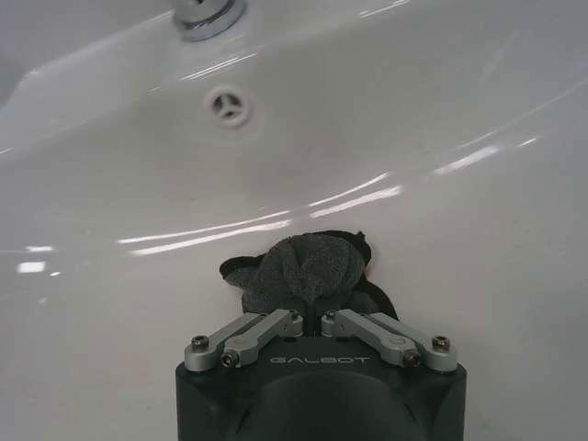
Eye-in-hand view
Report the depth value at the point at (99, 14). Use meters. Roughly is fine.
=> 0.27
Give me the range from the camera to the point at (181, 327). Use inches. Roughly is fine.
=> 11
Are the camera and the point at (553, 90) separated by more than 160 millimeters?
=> Yes.
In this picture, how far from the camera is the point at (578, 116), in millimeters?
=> 218
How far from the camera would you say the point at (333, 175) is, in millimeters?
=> 261
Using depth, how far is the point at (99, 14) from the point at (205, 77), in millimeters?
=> 125
